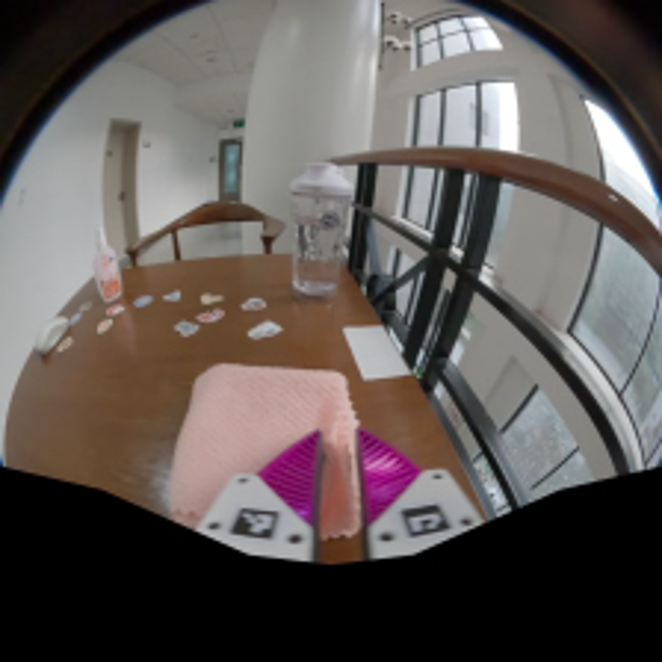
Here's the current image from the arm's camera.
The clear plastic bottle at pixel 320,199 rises 0.201 metres from the table.
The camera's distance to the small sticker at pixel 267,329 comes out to 0.336 metres.
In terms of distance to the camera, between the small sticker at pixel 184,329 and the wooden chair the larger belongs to the wooden chair.
